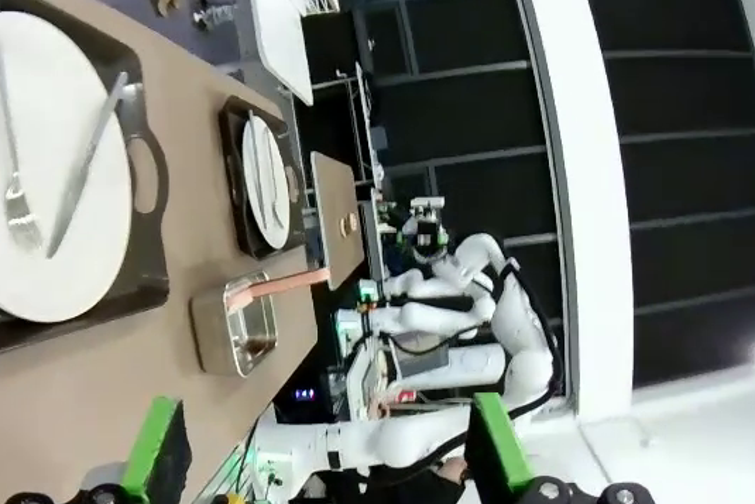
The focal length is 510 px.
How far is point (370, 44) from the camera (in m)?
4.406
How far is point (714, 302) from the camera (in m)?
3.747
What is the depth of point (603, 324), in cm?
398.4
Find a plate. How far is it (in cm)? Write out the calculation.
Position in the image: (274, 185)
Endpoints: (255, 117), (277, 249)
Span in pixels = √((277 − 255)² + (249 − 117)²) = 134 px
Real span ≈ 25.6 cm
Depth = focal length × real span / span in pixels = 510 × 25.6 / 134 = 97.4 cm
